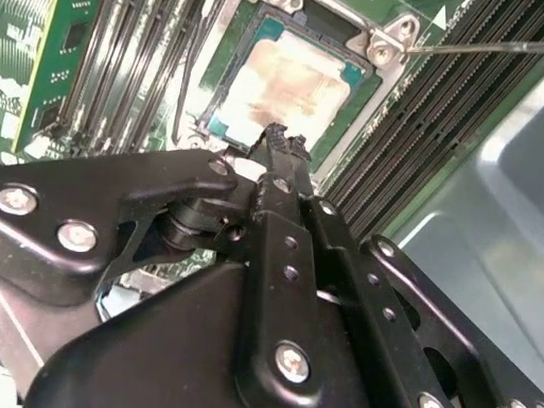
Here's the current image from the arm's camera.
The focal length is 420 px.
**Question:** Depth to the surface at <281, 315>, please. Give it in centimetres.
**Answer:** I'd say 7.1 centimetres.

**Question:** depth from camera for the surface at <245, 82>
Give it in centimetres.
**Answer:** 16.2 centimetres.

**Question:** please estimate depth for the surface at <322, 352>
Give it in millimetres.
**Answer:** It's roughly 69 millimetres from the lens.

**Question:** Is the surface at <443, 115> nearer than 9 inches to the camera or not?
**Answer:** yes

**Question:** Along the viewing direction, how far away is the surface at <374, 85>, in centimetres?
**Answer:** The depth is 17.3 centimetres.

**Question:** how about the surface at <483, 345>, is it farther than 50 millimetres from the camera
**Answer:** yes

